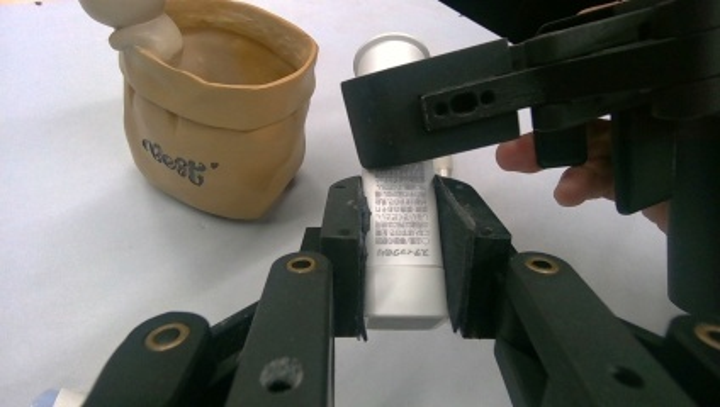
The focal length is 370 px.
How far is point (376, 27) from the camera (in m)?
0.38
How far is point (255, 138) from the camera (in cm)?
14.7
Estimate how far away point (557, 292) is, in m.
0.06
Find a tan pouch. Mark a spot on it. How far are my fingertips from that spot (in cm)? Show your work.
Where the fingertips would meet: pixel (392, 210), depth ≈ 11.2 cm
Tan pouch: pixel (216, 105), depth ≈ 13.3 cm
Forward = object depth − fingertip depth = 13.3 − 11.2 = 2.1 cm
Right of the fingertips ≈ -6.2 cm
Down from the fingertips ≈ -3.7 cm
Distance = √(forward² + right² + down²) = √(2.1² + (-6.2)² + (-3.7)²) = 7.5 cm
